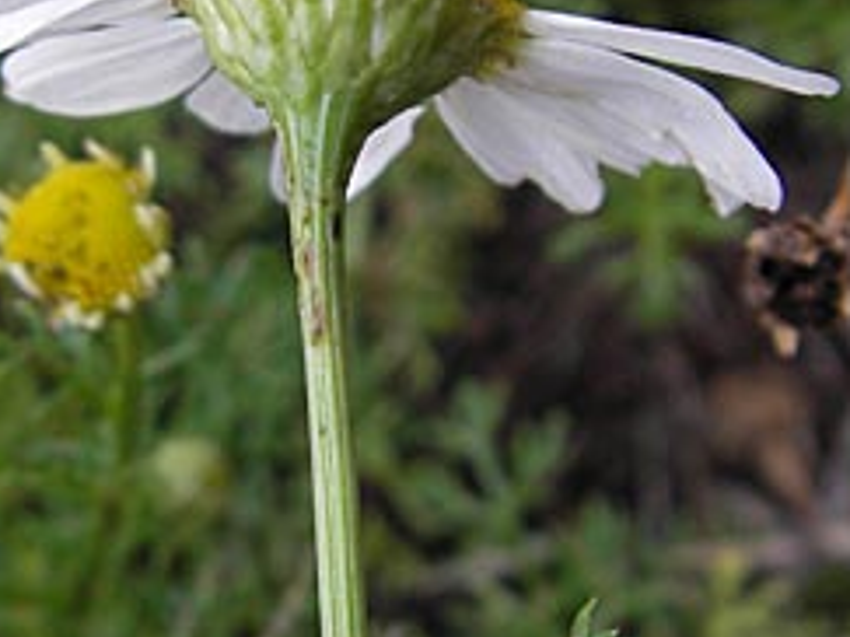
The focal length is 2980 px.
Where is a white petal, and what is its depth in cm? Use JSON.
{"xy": [603, 127], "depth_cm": 9.8}
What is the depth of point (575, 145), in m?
0.10
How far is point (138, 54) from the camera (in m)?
0.10
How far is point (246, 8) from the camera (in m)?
0.09
